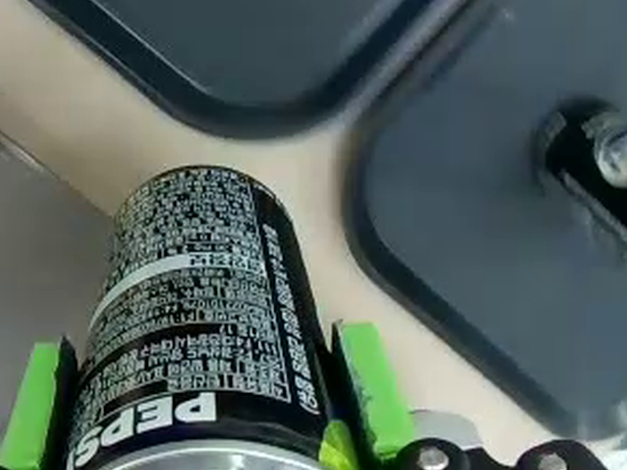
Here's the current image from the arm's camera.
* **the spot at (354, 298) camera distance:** 37.4 cm.
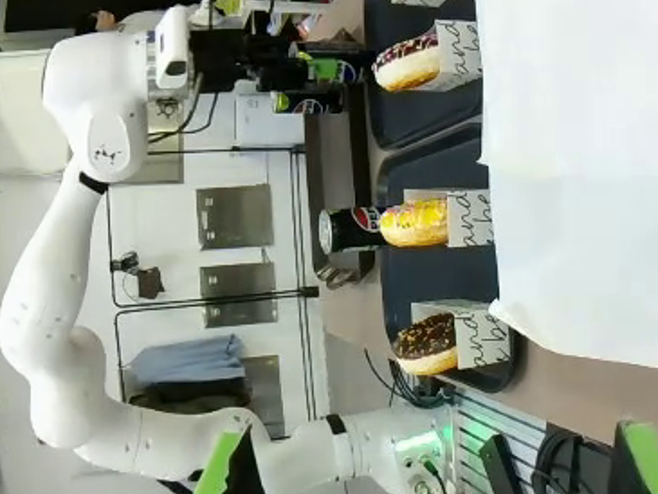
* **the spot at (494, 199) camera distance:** 53.2 cm.
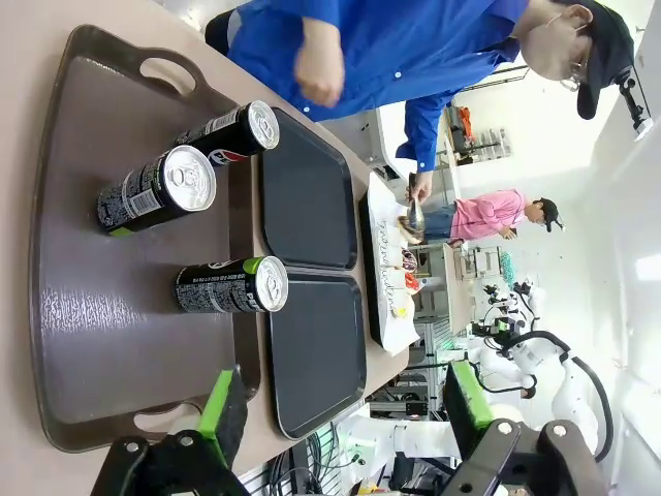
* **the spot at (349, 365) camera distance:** 75.2 cm.
